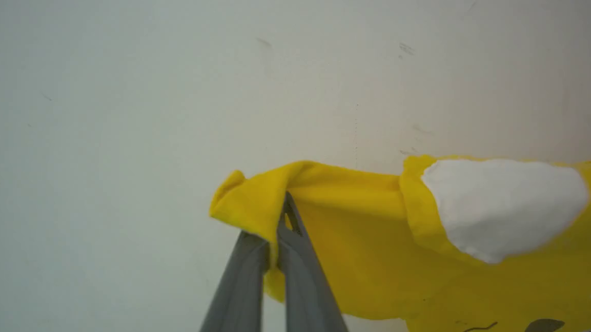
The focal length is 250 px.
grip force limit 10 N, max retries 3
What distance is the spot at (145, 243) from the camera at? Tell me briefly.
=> Maybe 27.5 centimeters.
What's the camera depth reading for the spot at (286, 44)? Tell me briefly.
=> 25.6 centimeters or so.
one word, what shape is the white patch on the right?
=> oblong
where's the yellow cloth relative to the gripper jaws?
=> pinched between the jaw tips
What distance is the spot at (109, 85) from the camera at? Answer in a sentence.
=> The camera is 27.2 centimeters from the spot at (109, 85).
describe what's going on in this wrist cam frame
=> A dark two-jaw gripper coming in from the bottom is holding the edge of a bright yellow cloth item. The cloth stretches off to the right and has a white patch and some dark markings near the bottom. Behind it is a plain pale surface with a few faint scuff marks.
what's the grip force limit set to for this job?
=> 10 N
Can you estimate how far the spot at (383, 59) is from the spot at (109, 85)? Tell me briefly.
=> roughly 29.6 centimeters
